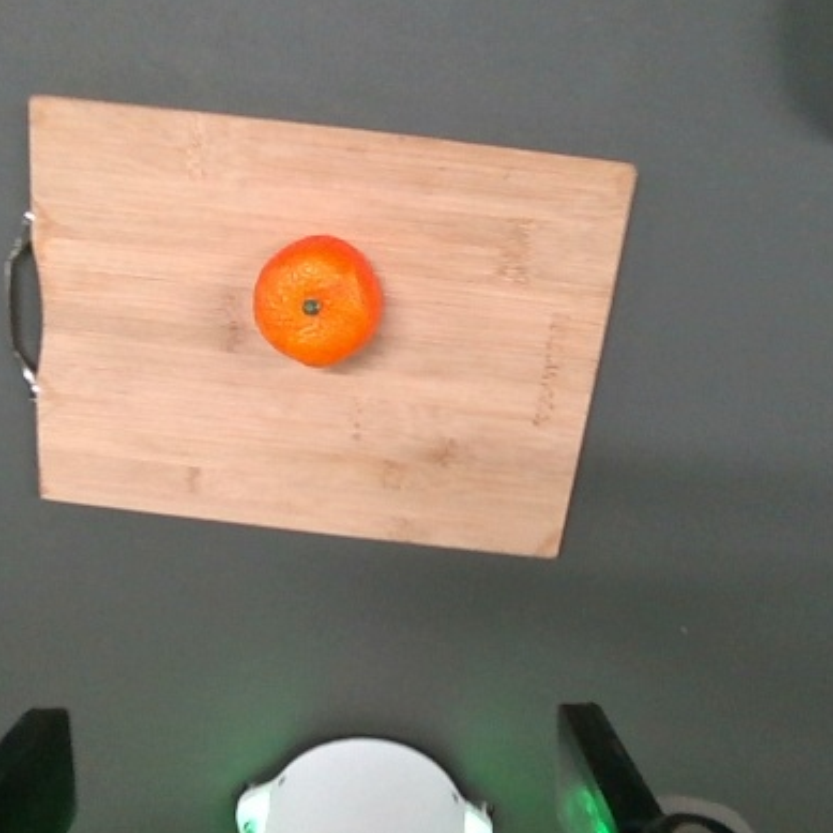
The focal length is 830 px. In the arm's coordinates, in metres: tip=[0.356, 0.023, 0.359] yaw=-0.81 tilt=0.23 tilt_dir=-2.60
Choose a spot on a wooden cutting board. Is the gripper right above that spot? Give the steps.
Wooden cutting board: pixel (437, 437)
Where the gripper would land: (381, 371)
Offset right in the picture: about 0.033 m
Offset up in the picture: about -0.041 m
Picture right, in the arm's axes = (cos(yaw), sin(yaw)) = (cos(-0.81), sin(-0.81)) = (0.689, -0.724)
Picture up, in the arm's axes = (-sin(yaw), cos(yaw)) = (0.724, 0.689)
Move = offset right * picture right + offset up * picture up = 0.033 * (0.689, -0.724) + (-0.041) * (0.724, 0.689) = (-0.007, -0.052) m
New position = tip + move = (0.356, 0.023) + (-0.007, -0.052) = (0.349, -0.029) m
Distance to move = sqrt((-0.007)^2 + (-0.052)^2) = 0.052 m
Lined up (within 0.02 m)? 0.052 >= 0.02, so no
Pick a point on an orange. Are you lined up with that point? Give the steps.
Orange: pixel (317, 296)
Where the gripper would land: (381, 371)
Offset right in the picture: about -0.030 m
Offset up in the picture: about 0.052 m
Picture right, in the arm's axes = (cos(yaw), sin(yaw)) = (cos(-0.81), sin(-0.81)) = (0.689, -0.724)
Picture up, in the arm's axes = (-sin(yaw), cos(yaw)) = (0.724, 0.689)
Move = offset right * picture right + offset up * picture up = -0.030 * (0.689, -0.724) + 0.052 * (0.724, 0.689) = (0.017, 0.058) m
New position = tip + move = (0.356, 0.023) + (0.017, 0.058) = (0.373, 0.081) m
Distance to move = sqrt(0.017^2 + 0.058^2) = 0.060 m
Lined up (within 0.02 m)? 0.060 >= 0.02, so no
